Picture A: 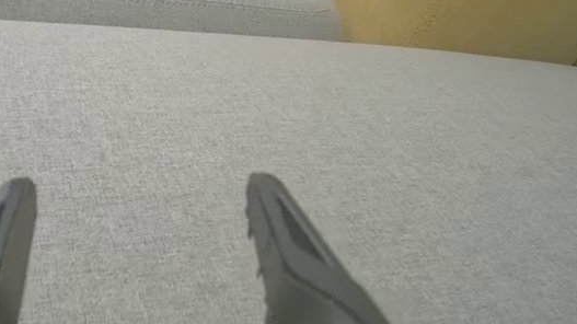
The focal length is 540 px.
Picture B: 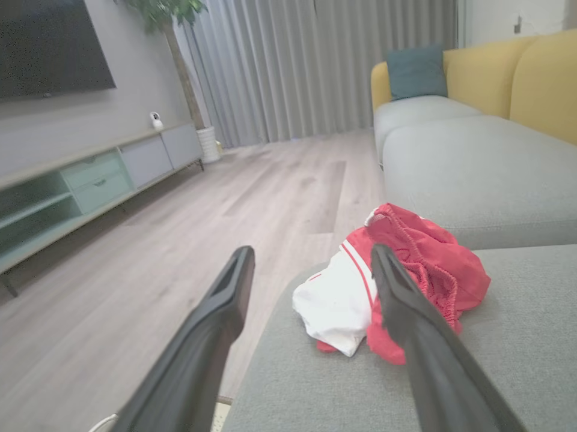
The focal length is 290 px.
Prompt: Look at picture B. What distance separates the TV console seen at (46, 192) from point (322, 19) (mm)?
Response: 3058 mm

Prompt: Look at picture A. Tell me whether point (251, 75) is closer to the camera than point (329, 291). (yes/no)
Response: No

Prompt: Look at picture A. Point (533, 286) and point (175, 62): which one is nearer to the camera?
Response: The closer one is point (533, 286).

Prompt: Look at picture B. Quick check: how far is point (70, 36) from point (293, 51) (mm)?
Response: My estimate is 2148 mm.

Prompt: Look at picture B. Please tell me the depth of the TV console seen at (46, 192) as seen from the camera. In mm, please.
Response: 1784 mm from the camera.

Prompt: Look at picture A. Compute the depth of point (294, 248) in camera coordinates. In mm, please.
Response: Point (294, 248) sits about 88 mm away.

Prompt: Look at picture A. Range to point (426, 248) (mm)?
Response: I'd estimate 244 mm.

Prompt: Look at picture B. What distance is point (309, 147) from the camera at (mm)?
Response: 3143 mm or so.

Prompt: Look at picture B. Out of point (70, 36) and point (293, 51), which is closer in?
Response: Pretty sure it's point (70, 36).

